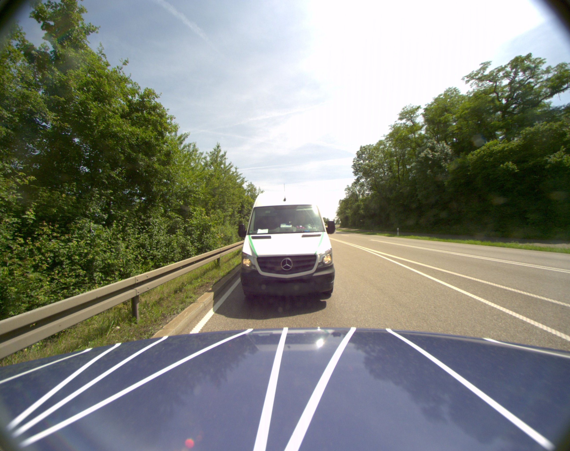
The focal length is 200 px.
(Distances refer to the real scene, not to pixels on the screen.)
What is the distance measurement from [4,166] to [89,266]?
234cm

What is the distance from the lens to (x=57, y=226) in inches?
174

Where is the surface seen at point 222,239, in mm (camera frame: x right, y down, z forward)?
(-4287, 769, 13520)

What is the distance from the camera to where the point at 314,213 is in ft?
16.8

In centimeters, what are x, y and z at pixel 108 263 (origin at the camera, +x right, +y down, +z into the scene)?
(-477, 97, 536)

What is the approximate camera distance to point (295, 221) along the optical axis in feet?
19.4

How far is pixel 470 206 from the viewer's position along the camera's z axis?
22898mm

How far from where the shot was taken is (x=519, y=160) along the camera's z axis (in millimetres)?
16927

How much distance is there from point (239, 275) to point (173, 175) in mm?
4741

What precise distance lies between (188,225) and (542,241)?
24766 millimetres

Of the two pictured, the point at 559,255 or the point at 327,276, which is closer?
the point at 327,276

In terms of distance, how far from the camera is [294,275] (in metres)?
3.69

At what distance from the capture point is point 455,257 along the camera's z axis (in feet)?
32.4

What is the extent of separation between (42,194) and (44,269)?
2129mm

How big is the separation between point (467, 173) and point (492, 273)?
1878 centimetres

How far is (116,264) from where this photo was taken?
212 inches

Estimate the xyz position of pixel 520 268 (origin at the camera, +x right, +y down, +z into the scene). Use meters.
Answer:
(8.45, 1.48, 7.20)

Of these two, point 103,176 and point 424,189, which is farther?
point 424,189

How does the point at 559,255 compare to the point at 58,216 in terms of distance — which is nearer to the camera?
the point at 58,216

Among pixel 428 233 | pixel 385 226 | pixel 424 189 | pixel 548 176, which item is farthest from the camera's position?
pixel 385 226

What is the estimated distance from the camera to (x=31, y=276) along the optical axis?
151 inches

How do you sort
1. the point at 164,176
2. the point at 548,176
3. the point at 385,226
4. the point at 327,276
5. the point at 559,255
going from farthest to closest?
1. the point at 385,226
2. the point at 548,176
3. the point at 559,255
4. the point at 164,176
5. the point at 327,276

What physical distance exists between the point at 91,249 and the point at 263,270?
4.37m
